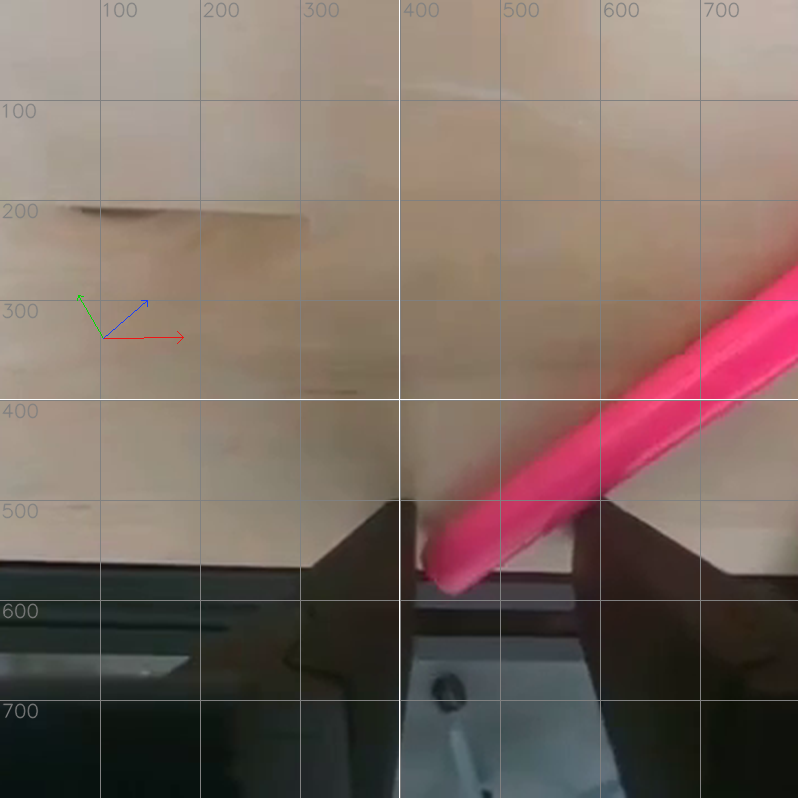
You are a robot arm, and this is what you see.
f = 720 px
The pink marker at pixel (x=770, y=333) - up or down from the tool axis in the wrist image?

Should be up.

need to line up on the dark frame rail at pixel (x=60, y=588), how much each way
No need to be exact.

7 cm left and 1 cm down in the end effector's frame.

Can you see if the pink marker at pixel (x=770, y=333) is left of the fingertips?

No.

